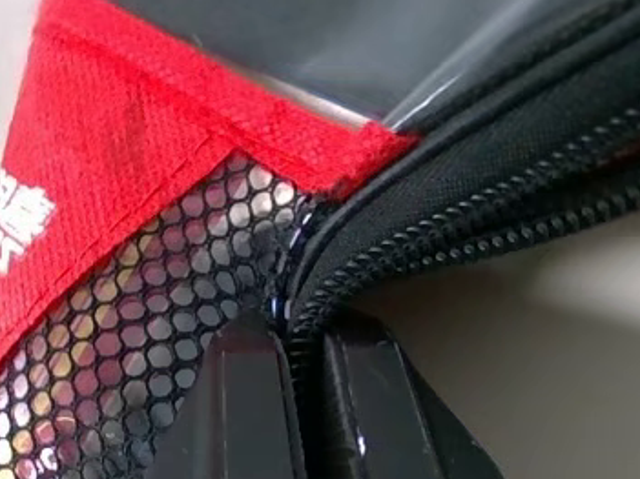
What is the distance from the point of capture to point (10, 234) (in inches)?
4.51

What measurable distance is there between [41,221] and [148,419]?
0.038 m

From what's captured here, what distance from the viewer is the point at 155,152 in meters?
0.105

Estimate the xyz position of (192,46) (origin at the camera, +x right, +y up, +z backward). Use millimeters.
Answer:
(-21, 31, -116)

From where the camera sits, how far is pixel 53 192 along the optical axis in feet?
0.363

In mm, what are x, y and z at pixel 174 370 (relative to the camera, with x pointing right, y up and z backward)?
(-20, -18, -98)

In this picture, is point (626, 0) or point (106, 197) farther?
point (106, 197)

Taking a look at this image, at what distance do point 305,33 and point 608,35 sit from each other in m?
0.049

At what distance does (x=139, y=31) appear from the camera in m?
0.113

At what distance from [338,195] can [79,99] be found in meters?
0.051

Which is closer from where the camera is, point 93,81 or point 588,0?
point 588,0

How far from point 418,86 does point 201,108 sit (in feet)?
0.101

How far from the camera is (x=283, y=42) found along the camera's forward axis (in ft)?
0.365

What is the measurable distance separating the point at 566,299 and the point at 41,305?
75 millimetres

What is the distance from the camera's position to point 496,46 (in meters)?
0.080

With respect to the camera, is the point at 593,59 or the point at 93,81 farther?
the point at 93,81

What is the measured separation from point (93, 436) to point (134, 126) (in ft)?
0.153

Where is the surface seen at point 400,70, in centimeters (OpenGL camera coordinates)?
(1.1, 2.3, -10.1)

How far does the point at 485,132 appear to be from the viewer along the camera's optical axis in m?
0.077

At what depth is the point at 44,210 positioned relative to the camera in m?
0.111

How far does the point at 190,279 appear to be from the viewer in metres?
0.099
